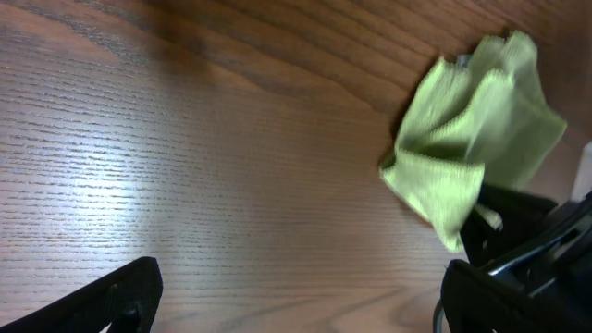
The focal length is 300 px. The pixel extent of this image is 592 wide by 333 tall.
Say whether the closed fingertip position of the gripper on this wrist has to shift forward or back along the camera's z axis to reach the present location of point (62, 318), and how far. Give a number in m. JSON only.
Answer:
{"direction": "back", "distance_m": 0.036}

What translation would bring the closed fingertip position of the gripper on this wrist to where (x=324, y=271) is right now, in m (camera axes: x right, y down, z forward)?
(0.024, 0.061, 0.177)

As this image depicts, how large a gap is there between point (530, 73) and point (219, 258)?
0.30 metres

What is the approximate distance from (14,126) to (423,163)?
251 mm

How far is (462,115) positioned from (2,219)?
30.9 centimetres

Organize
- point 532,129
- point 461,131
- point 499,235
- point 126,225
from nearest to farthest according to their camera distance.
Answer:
point 126,225, point 499,235, point 461,131, point 532,129

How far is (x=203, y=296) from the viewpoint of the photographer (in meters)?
0.23

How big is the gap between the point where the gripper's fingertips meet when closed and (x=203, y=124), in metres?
0.12

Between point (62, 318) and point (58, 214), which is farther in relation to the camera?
point (58, 214)

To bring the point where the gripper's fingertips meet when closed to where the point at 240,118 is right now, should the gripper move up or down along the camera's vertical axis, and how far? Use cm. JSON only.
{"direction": "up", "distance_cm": 6.4}

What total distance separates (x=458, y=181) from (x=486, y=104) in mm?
70

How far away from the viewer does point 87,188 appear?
17.2cm

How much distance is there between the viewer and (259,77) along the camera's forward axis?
0.18 metres

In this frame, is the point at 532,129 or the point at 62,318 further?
the point at 532,129

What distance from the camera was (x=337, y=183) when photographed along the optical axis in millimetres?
237

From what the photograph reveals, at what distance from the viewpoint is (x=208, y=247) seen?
0.714 feet

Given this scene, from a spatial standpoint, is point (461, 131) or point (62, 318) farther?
point (461, 131)

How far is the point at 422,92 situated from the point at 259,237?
6.54 inches

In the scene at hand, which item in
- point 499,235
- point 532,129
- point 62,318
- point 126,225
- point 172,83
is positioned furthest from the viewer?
point 532,129

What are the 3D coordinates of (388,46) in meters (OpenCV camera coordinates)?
(0.062, -0.083, 0.205)

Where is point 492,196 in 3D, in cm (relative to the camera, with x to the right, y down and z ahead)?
(14.7, 2.2, 22.6)

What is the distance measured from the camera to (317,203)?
23.7 centimetres

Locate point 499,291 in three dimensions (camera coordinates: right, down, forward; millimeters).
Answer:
(48, 30, 71)

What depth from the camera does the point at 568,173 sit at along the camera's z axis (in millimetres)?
359

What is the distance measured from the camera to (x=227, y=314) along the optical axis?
0.825 feet

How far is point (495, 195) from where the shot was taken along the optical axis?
8.90 inches
